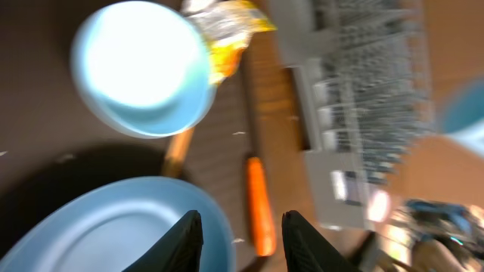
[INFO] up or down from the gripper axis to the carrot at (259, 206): down
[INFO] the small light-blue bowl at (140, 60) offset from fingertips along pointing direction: 0.190 meters
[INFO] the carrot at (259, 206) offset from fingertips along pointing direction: 0.193 meters
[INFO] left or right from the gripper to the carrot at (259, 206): right
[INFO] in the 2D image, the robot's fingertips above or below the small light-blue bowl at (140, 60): below
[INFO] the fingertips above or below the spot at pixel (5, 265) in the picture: above
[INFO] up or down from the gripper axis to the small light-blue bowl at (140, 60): up
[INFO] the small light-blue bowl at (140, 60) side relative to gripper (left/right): left
